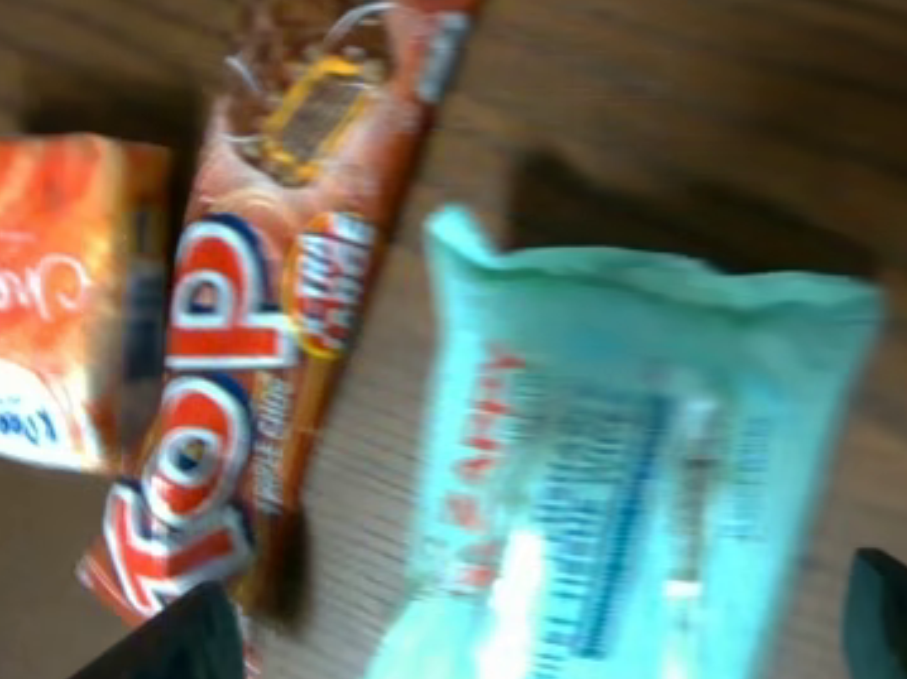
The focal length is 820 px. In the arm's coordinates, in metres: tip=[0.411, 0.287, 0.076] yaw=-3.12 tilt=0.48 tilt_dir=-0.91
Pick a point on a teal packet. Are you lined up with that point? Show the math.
Teal packet: pixel (600, 559)
Where the gripper would land: (597, 534)
Offset right in the picture ~ 0.001 m
Offset up in the picture ~ -0.005 m
Picture right, in the arm's axes = (cos(yaw), sin(yaw)) = (cos(-3.12), sin(-3.12)) = (-1.000, -0.022)
Picture up, in the arm's axes = (-sin(yaw), cos(yaw)) = (0.022, -1.000)
Move = offset right * picture right + offset up * picture up = 0.001 * (-1.000, -0.022) + (-0.005) * (0.022, -1.000) = (-0.001, 0.005) m
Goal = tip + move = (0.411, 0.287) + (-0.001, 0.005) = (0.410, 0.292) m
Distance to move = sqrt((-0.001)**2 + 0.005**2) = 0.005 m
Lined up (within 0.02 m)? 0.005 < 0.02, so yes
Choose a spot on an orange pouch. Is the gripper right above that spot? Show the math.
Orange pouch: pixel (16, 291)
Where the gripper would land: (597, 534)
Offset right in the picture ~ -0.125 m
Offset up in the picture ~ 0.041 m
Picture right, in the arm's axes = (cos(yaw), sin(yaw)) = (cos(-3.12), sin(-3.12)) = (-1.000, -0.022)
Picture up, in the arm's axes = (-sin(yaw), cos(yaw)) = (0.022, -1.000)
Move = offset right * picture right + offset up * picture up = -0.125 * (-1.000, -0.022) + 0.041 * (0.022, -1.000) = (0.126, -0.038) m
Goal = tip + move = (0.411, 0.287) + (0.126, -0.038) = (0.537, 0.249) m
Distance to move = sqrt(0.126**2 + (-0.038)**2) = 0.132 m
Lined up (within 0.02 m)? 0.132 >= 0.02, so no
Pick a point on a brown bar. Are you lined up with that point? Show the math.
Brown bar: pixel (289, 268)
Where the gripper would land: (597, 534)
Offset right in the picture ~ -0.067 m
Offset up in the picture ~ 0.045 m
Picture right, in the arm's axes = (cos(yaw), sin(yaw)) = (cos(-3.12), sin(-3.12)) = (-1.000, -0.022)
Picture up, in the arm's axes = (-sin(yaw), cos(yaw)) = (0.022, -1.000)
Move = offset right * picture right + offset up * picture up = -0.067 * (-1.000, -0.022) + 0.045 * (0.022, -1.000) = (0.068, -0.044) m
Goal = tip + move = (0.411, 0.287) + (0.068, -0.044) = (0.479, 0.243) m
Distance to move = sqrt(0.068**2 + (-0.044)**2) = 0.081 m
Lined up (within 0.02 m)? 0.081 >= 0.02, so no
